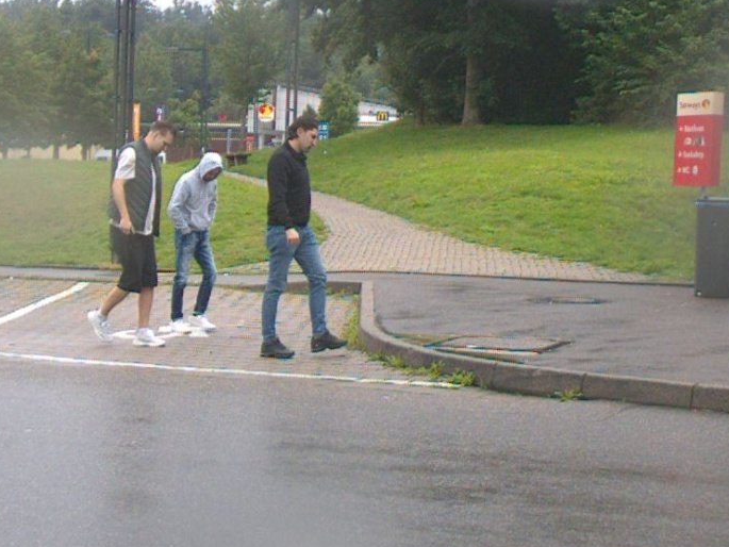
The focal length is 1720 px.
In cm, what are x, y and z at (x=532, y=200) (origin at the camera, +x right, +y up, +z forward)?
(278, 115, 2860)

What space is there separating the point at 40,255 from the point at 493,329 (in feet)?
38.0

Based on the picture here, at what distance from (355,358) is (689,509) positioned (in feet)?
19.2

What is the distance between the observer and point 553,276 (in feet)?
64.3

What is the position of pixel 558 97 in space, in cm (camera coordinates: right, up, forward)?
(555, 483, 4957)

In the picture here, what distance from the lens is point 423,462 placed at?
8.85 metres

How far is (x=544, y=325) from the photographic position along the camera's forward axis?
14.4m

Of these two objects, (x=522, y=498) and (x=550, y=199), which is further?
(x=550, y=199)

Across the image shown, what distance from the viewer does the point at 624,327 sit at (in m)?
14.6

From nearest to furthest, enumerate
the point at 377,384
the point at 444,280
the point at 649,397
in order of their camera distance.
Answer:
the point at 649,397 < the point at 377,384 < the point at 444,280

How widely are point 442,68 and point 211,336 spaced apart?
3597 centimetres

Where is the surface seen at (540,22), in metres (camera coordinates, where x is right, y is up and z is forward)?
(4.79, 6.51, 46.81)

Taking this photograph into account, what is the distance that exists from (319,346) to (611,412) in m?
3.78

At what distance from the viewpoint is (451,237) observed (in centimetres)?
2508

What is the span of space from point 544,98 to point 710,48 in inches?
580

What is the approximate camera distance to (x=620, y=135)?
39.1m

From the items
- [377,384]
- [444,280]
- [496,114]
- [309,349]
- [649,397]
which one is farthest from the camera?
[496,114]

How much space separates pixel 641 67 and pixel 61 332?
1089 inches

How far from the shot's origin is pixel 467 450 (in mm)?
9165

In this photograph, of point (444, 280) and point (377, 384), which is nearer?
point (377, 384)

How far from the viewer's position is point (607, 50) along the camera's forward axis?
42055mm

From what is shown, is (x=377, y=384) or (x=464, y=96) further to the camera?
(x=464, y=96)

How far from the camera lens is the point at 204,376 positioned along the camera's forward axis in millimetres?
12465
